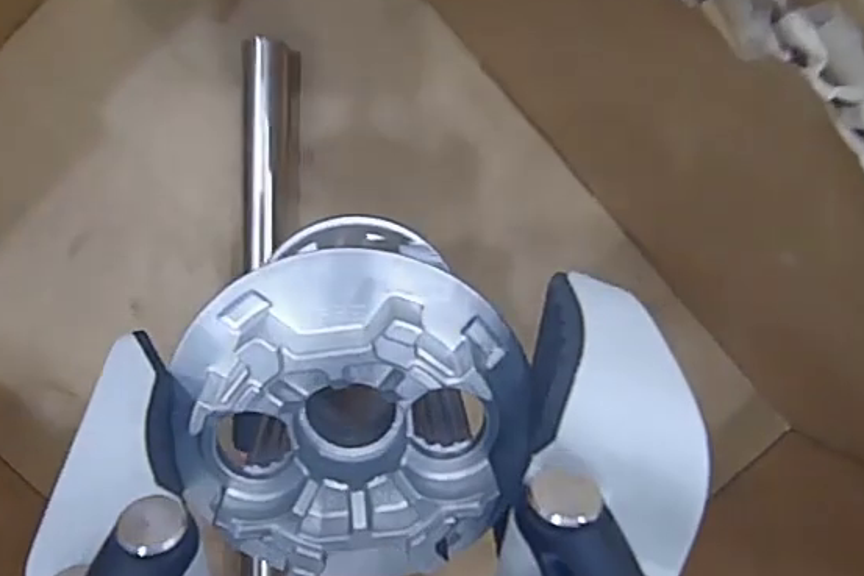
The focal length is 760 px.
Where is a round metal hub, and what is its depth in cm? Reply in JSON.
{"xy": [350, 419], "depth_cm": 13.0}
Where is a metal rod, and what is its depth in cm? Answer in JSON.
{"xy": [267, 63], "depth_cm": 24.5}
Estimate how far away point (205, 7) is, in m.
0.250
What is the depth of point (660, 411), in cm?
9.6
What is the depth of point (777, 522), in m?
0.249
